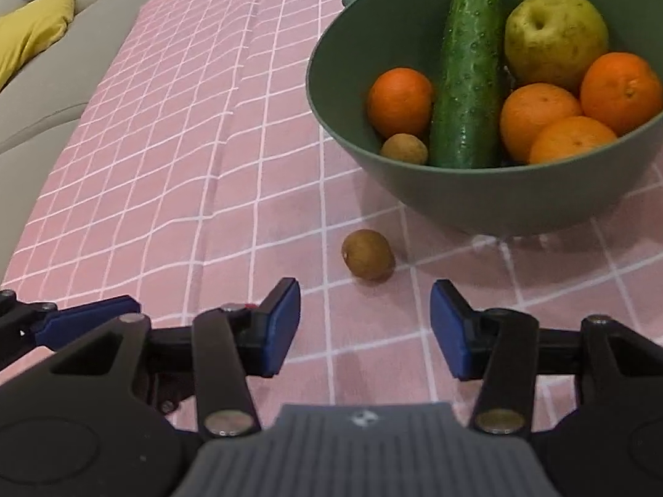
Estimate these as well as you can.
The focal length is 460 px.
1. Is the width of the small brown fruit at <368, 254> under 0.4 inches?
A. Yes
B. No
B.
2. In the camera's frame, what displacement brings the pink cloth at <176, 148> to where the green bowl at <527, 197> is? Give left/right, up/down and forward/back.
A. left 8.8 inches, up 1.4 inches, back 8.8 inches
B. left 8.8 inches, down 1.4 inches, back 8.8 inches
C. right 8.8 inches, up 1.4 inches, back 8.8 inches
D. right 8.8 inches, down 1.4 inches, back 8.8 inches
D.
3. From the camera's view, to reach the green bowl at <527, 197>, which way must the small brown fruit at <368, 254> travel horizontally?
A. right
B. left
A.
